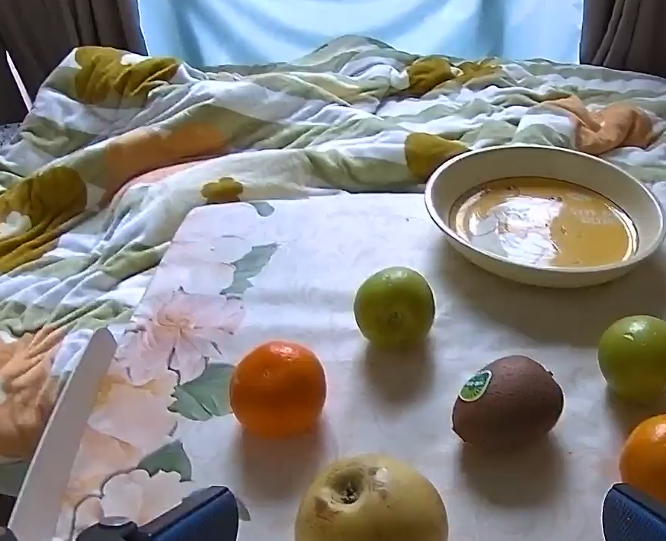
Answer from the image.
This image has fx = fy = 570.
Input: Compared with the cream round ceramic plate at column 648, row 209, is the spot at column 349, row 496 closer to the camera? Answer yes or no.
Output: yes
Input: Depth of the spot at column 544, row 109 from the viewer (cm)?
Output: The spot at column 544, row 109 sits about 95 cm away.
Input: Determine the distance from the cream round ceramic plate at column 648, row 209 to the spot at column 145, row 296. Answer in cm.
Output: Looks like 41 cm.
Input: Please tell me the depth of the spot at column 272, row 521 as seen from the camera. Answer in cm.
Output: It's roughly 28 cm from the lens.
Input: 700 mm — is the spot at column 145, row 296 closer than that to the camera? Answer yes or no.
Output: yes
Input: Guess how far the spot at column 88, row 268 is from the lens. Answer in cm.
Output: The spot at column 88, row 268 sits about 85 cm away.
